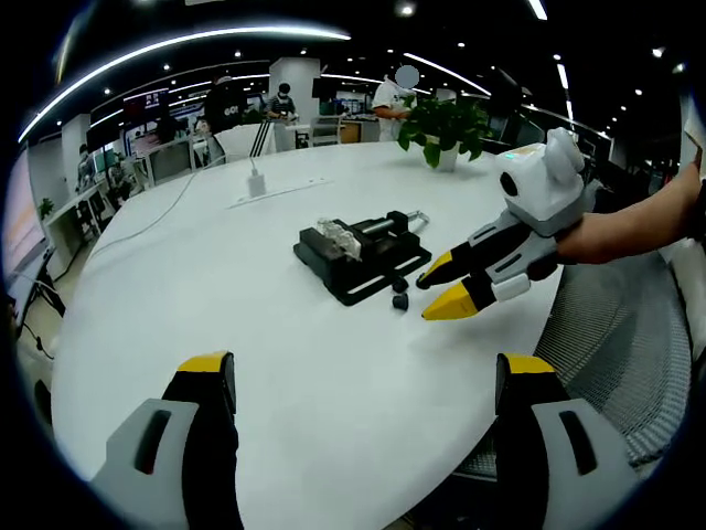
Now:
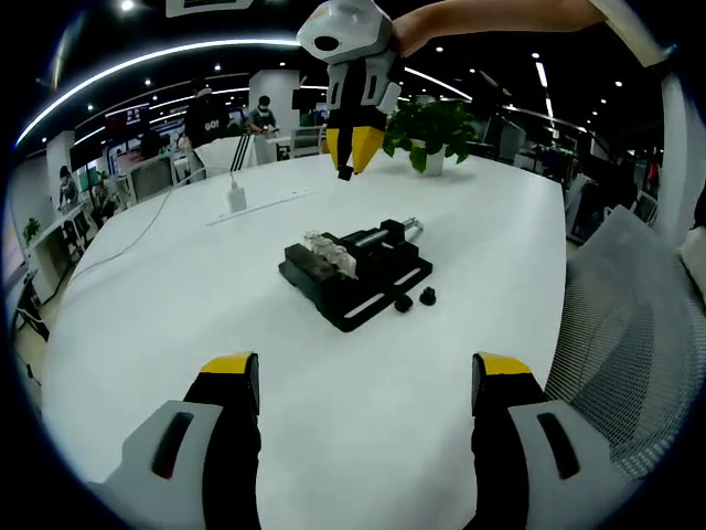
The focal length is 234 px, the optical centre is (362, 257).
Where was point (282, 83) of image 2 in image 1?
[303, 71]
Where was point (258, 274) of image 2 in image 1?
[273, 253]
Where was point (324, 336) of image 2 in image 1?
[329, 311]
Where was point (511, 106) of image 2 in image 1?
[532, 106]
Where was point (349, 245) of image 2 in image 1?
[356, 231]
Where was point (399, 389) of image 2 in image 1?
[388, 357]
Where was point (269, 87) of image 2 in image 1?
[290, 75]
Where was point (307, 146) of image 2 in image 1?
[326, 134]
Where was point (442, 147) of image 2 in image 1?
[456, 144]
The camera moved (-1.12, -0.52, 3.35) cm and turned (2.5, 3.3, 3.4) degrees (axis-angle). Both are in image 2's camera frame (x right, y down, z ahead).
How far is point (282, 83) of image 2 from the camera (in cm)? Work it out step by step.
Same point in image 1: (303, 71)
Lens distortion: too large to triangulate
Estimated depth ≈ 431.5 cm
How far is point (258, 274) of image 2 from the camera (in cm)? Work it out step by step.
Same point in image 1: (273, 253)
Lens distortion: too large to triangulate
Estimated depth ≈ 28.0 cm
